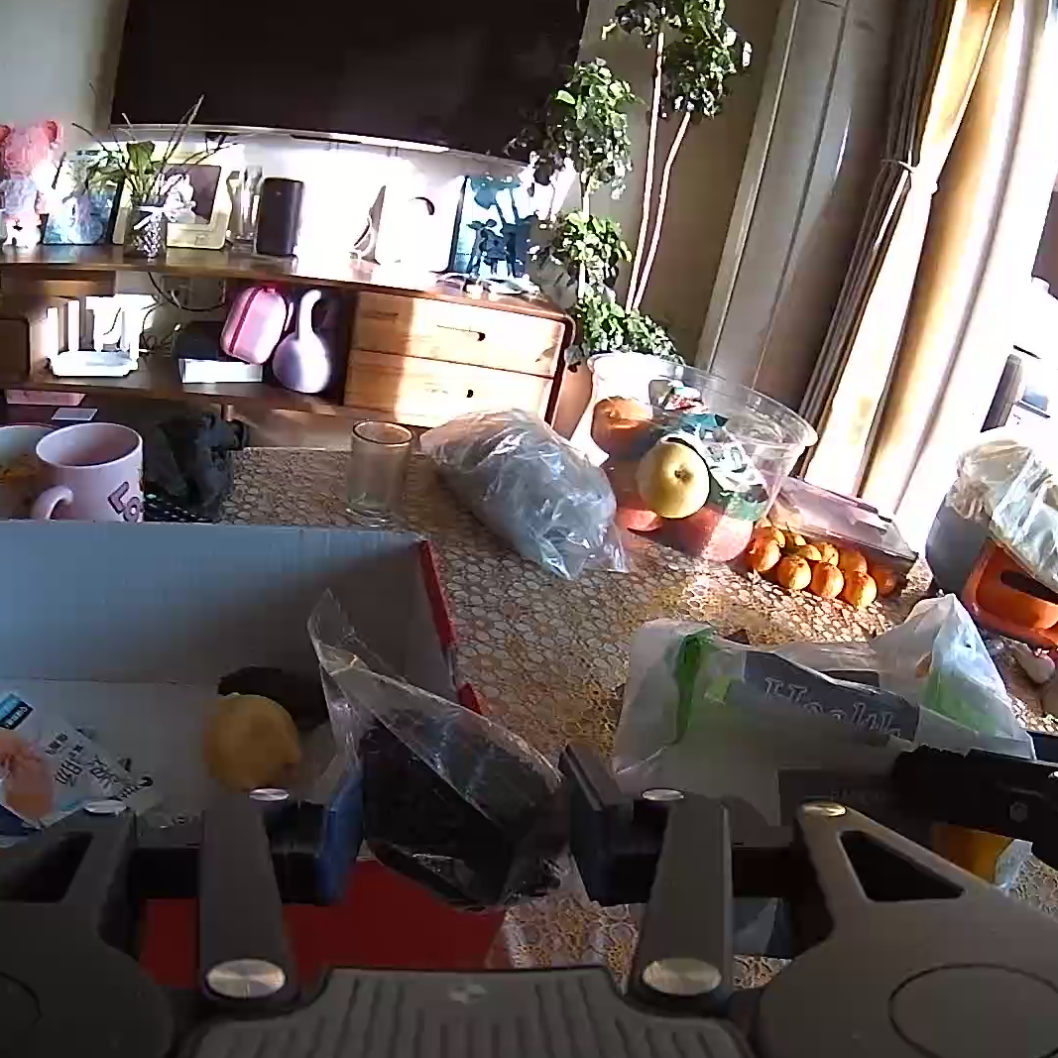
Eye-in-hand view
1. If the robot picked up the printed card and set it down at the grey bag near (528, 498), would the object move farther from the camera or closer to the camera?
farther
2. For a robot that picked up the fruit bowl near (711, 478), which way would it carry it to reach the pink mug, left or right in the frame?
left
3. the move from the fruit bowl near (711, 478) to the grey bag near (528, 498) in camera left/right, up/down, forward/back? Roughly is fine.
left 18 centimetres / down 3 centimetres / back 5 centimetres
4. is a 5 centimetres opening between the fingers too small for the grey bag near (528, 498)? Reply YES or NO.
YES
